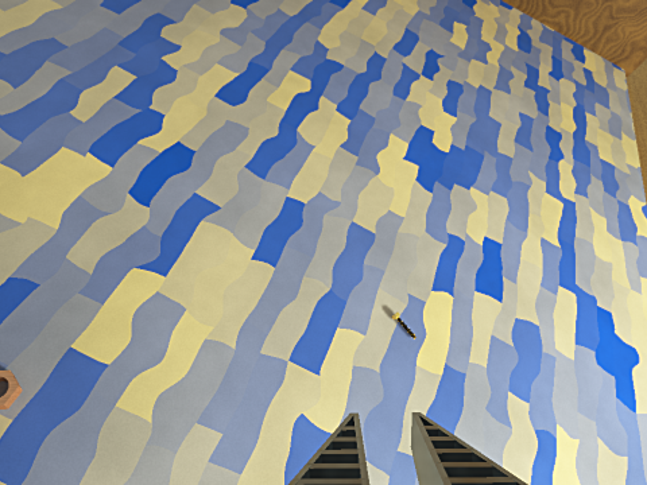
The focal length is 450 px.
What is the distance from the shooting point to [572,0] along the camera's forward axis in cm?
64.1

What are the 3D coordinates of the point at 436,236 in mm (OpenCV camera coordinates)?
(92, -5, 362)

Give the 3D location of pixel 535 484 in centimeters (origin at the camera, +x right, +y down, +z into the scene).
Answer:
(13.2, 15.0, 27.4)

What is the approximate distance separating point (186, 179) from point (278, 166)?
71mm

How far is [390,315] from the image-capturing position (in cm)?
30.7

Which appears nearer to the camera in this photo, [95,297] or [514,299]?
[95,297]

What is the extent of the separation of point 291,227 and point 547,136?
1.144 ft

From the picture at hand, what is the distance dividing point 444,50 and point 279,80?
239mm

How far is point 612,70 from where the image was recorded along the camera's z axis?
2.182ft

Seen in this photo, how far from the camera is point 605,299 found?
385 mm

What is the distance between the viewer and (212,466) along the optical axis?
0.741ft

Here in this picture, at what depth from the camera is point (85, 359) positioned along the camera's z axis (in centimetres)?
23.5

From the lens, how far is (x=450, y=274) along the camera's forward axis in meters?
0.345

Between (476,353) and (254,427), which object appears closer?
(254,427)

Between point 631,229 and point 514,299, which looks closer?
point 514,299

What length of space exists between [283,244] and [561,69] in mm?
523

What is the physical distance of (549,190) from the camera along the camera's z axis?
446 millimetres
